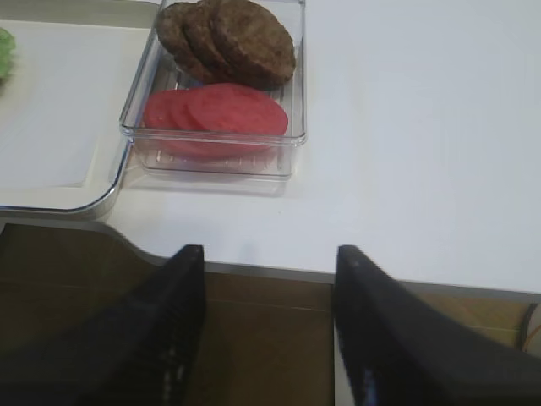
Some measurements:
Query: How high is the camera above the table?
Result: 26.0cm
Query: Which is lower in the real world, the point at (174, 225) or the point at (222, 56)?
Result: the point at (174, 225)
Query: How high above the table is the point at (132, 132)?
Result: 4.5cm
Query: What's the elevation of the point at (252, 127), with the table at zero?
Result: 2.6cm
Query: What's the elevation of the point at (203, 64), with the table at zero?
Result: 3.7cm
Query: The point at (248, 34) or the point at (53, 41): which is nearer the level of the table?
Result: the point at (53, 41)
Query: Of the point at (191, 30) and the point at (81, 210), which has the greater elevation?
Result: the point at (191, 30)
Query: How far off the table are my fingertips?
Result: 14.6cm
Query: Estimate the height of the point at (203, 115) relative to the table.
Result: 3.6cm
